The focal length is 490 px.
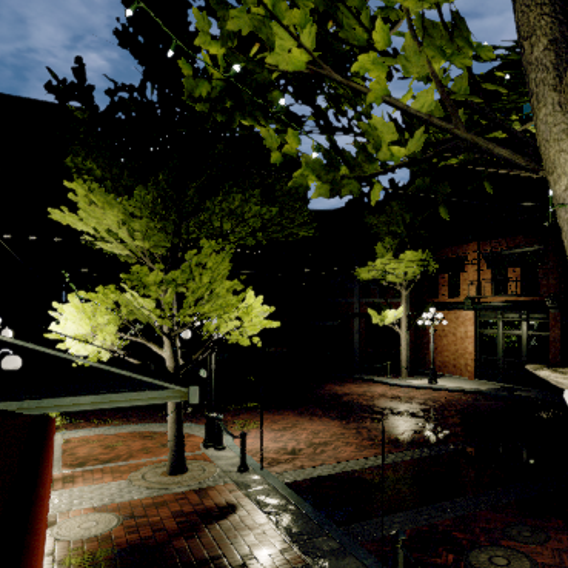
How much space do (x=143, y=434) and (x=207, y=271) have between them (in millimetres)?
7115

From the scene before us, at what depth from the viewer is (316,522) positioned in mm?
8070

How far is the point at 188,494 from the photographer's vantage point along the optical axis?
9.73 metres

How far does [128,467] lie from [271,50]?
11.0 m

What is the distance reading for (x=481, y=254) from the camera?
23842 millimetres

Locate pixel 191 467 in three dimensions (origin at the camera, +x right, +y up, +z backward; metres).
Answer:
(-2.01, -4.20, -11.36)

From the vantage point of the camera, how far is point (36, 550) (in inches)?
49.7

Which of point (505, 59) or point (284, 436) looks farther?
point (284, 436)

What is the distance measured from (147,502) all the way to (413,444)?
708cm

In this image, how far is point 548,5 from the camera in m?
2.33

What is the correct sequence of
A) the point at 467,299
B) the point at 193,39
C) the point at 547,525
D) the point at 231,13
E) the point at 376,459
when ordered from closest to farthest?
the point at 231,13, the point at 193,39, the point at 547,525, the point at 376,459, the point at 467,299

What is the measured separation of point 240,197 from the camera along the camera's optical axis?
10.6 meters

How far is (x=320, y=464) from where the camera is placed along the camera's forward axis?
11604 mm

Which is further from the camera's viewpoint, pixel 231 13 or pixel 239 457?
pixel 239 457

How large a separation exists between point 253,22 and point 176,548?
24.1 feet

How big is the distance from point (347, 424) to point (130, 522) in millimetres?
8510

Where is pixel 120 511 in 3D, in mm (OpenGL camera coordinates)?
(-2843, -4112, -9083)

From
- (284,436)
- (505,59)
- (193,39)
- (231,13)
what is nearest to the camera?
(231,13)

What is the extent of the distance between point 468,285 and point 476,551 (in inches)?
678

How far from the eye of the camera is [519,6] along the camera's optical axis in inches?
95.8

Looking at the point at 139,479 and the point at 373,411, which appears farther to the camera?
the point at 373,411

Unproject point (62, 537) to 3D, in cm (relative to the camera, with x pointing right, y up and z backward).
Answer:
(-339, -400, -803)

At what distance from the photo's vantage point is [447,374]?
2554cm
